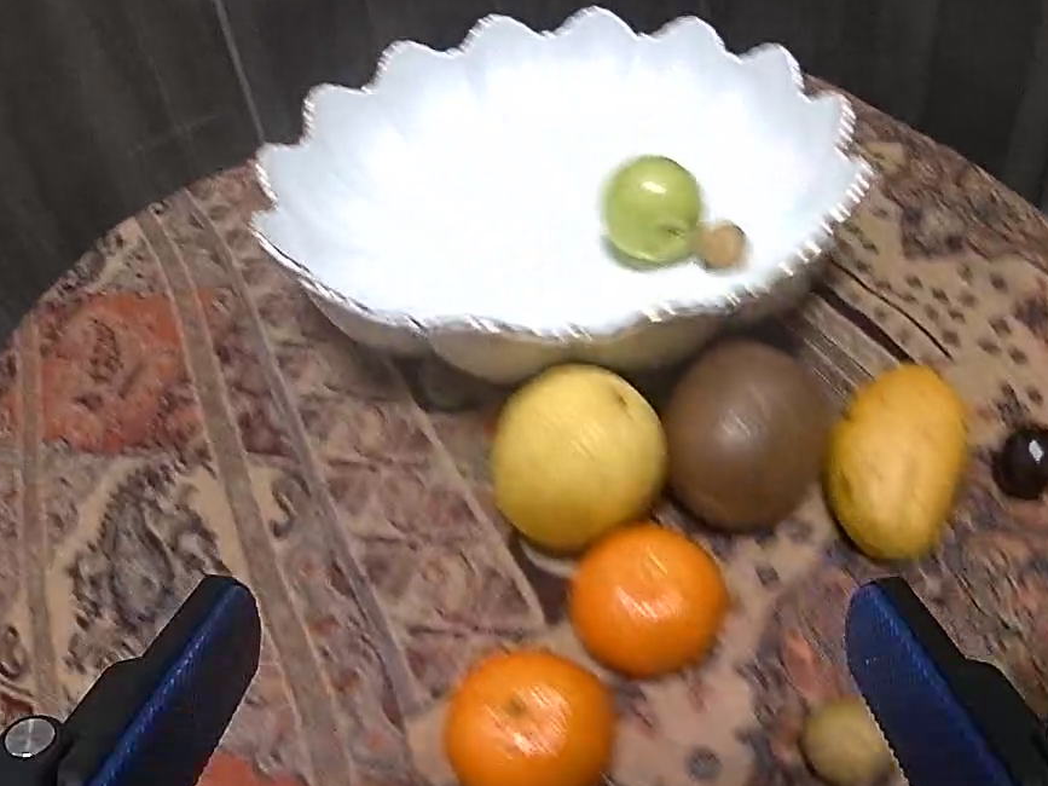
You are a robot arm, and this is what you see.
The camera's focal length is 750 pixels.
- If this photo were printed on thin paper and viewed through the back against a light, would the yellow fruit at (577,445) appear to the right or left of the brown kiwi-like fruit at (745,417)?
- Right.
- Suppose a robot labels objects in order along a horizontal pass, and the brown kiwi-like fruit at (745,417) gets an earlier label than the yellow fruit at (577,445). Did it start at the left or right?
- Right.
